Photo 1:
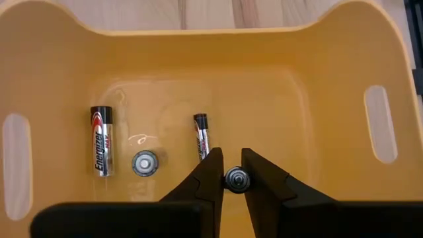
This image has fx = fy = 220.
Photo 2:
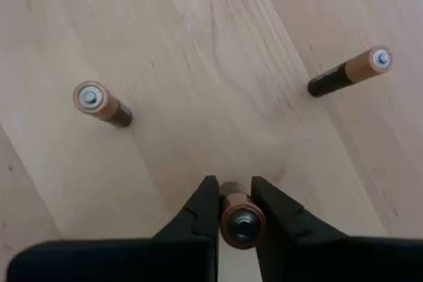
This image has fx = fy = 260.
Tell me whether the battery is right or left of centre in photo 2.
right
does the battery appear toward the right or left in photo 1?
left
